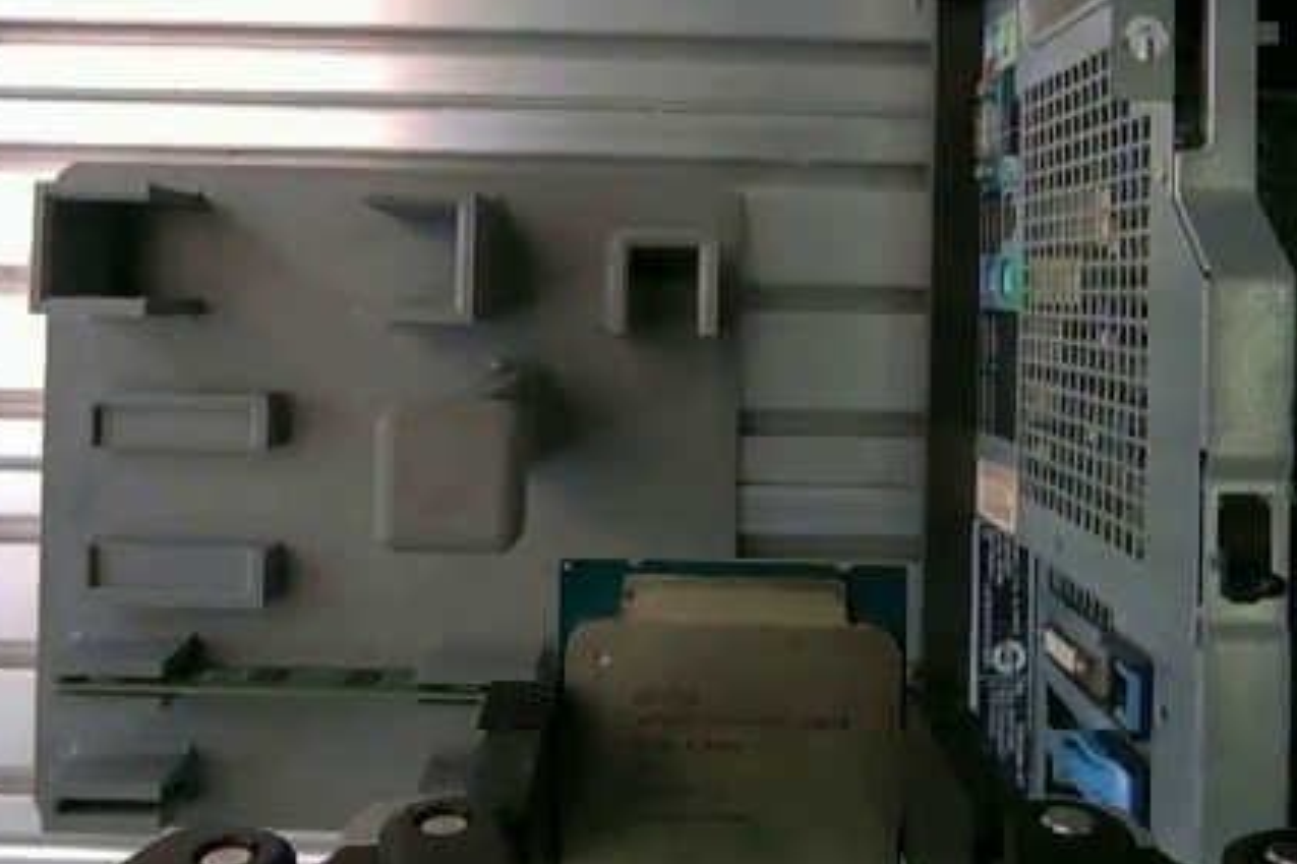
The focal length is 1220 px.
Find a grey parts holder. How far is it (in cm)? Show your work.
Location: (328, 483)
Edge pixels: (44, 497), (737, 497)
Size in the image = 737 - 44 = 693 px
True size: about 21.8 cm
Distance = focal length * true size / size in the image = 1220 * 21.8 / 693 = 38.4 cm
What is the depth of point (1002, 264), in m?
0.35
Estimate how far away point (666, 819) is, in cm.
15.0
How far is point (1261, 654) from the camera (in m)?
0.22
